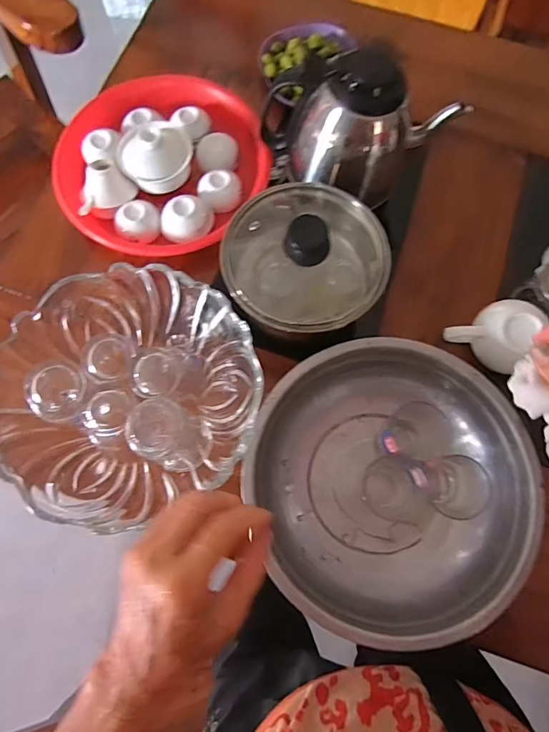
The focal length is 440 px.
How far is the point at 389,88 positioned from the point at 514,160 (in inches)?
9.74

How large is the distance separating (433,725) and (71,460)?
1.189 feet

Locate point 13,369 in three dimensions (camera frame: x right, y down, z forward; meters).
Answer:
(-0.234, 0.004, 0.396)

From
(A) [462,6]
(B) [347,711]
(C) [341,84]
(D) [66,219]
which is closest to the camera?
(B) [347,711]

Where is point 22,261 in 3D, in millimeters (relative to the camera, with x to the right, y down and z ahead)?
(-298, -123, 523)

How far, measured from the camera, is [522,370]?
0.958ft

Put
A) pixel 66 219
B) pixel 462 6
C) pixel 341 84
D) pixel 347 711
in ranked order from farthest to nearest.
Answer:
1. pixel 462 6
2. pixel 66 219
3. pixel 341 84
4. pixel 347 711

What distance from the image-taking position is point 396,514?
45.0 centimetres

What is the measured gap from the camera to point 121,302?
0.446m

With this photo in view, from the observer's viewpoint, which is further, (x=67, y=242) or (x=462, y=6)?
(x=462, y=6)

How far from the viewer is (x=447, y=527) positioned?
434 millimetres

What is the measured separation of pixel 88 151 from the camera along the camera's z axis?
1.774 ft

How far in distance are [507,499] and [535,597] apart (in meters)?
0.129

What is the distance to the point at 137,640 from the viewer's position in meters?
0.246

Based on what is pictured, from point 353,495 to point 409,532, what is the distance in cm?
6.4

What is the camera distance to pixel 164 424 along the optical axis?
0.349 m

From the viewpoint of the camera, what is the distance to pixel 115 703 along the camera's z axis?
0.790ft

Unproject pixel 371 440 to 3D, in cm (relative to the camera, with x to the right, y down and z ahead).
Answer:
(10.3, 8.0, 47.1)

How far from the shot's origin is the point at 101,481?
417 mm

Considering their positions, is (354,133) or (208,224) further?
(208,224)

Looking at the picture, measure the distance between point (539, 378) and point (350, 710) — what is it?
28.7 cm

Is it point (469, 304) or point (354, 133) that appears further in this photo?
point (469, 304)

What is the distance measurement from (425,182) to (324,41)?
0.772 ft
